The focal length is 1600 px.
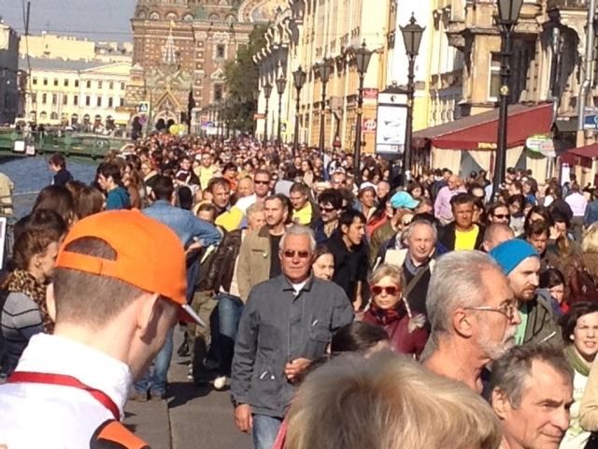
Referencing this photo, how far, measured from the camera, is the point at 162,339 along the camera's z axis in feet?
11.2

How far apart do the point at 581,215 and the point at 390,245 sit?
15.2 m

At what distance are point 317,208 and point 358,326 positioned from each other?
1062 cm

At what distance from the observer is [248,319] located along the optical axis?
26.9ft

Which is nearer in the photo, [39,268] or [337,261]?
[39,268]

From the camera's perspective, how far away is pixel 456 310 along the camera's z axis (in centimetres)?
536

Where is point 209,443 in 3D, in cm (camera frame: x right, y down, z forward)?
(-63, 154, 1124)

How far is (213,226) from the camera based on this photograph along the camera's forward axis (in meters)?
13.6

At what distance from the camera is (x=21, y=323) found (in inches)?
290

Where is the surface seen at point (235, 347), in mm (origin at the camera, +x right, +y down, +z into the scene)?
(-328, 639, 8336)

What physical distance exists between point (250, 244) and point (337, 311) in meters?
3.93

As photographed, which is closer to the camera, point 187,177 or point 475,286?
point 475,286

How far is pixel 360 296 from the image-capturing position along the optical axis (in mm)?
13023

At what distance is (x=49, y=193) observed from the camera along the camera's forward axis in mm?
10086

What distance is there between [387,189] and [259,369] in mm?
13954

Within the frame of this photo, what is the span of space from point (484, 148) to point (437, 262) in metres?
29.9

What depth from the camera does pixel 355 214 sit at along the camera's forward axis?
13359 millimetres

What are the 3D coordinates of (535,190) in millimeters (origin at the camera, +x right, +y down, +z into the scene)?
(4136, -596, 27984)

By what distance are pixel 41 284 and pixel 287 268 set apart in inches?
56.1

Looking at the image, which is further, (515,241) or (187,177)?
(187,177)

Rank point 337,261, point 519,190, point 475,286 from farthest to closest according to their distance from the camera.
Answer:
point 519,190, point 337,261, point 475,286

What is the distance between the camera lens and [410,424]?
2.93 m

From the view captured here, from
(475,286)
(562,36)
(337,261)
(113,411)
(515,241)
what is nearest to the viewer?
(113,411)
